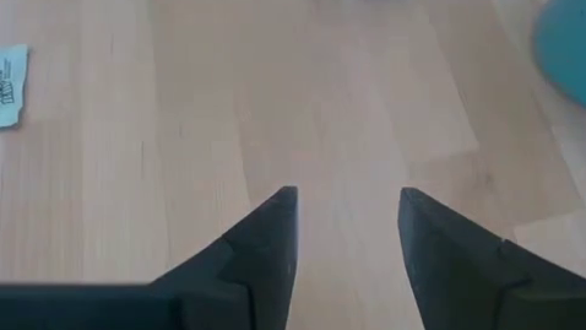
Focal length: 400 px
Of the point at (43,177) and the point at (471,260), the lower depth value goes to the point at (471,260).
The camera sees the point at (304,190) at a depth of 23 cm.
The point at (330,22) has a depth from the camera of 27 cm.
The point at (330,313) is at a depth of 21 cm.
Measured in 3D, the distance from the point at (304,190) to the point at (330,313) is 7 cm.
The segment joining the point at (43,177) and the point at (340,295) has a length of 18 cm.
